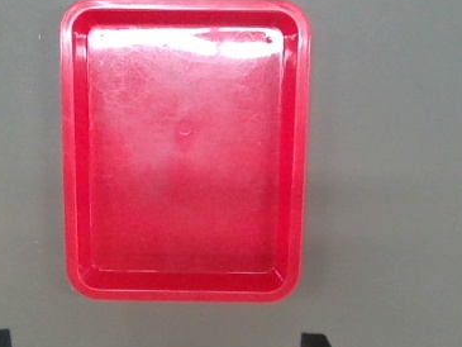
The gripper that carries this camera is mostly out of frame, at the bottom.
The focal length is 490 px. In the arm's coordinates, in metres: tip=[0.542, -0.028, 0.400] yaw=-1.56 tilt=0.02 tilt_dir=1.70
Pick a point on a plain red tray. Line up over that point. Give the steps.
Plain red tray: pixel (184, 151)
Spot straight below the gripper: (188, 175)
Offset right in the picture ≈ -0.004 m
Offset up in the picture ≈ 0.028 m
Picture right, in the arm's axes = (cos(yaw), sin(yaw)) = (cos(-1.56), sin(-1.56)) = (0.011, -1.000)
Picture up, in the arm's axes = (-sin(yaw), cos(yaw)) = (1.000, 0.011)
Move = offset right * picture right + offset up * picture up = -0.004 * (0.011, -1.000) + 0.028 * (1.000, 0.011) = (0.028, 0.004) m
New position = tip + move = (0.542, -0.028) + (0.028, 0.004) = (0.570, -0.024) m
Distance to move = sqrt(0.028^2 + 0.004^2) = 0.028 m
Lined up before moving (within 0.02 m)? 0.028 >= 0.02, so no
